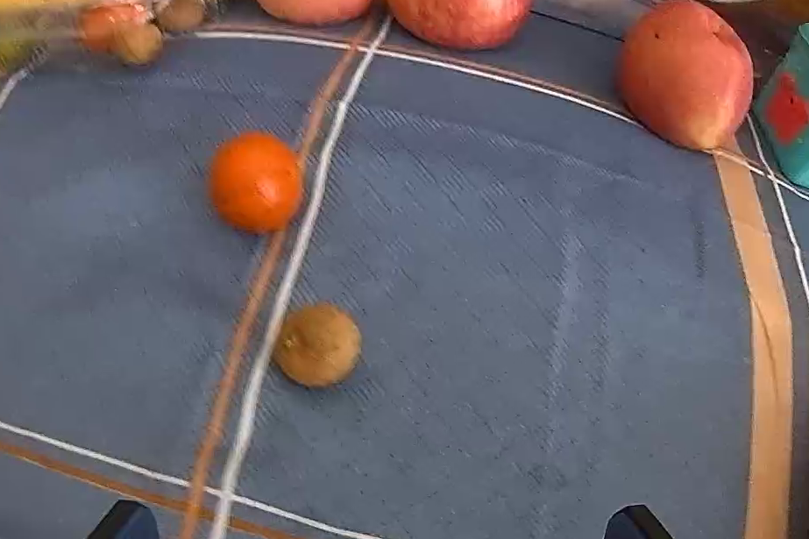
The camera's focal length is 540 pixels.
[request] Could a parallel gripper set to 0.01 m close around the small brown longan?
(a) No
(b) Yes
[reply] a
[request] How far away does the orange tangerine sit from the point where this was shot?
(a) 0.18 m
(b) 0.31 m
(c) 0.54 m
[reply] a
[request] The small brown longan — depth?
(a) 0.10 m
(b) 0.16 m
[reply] b
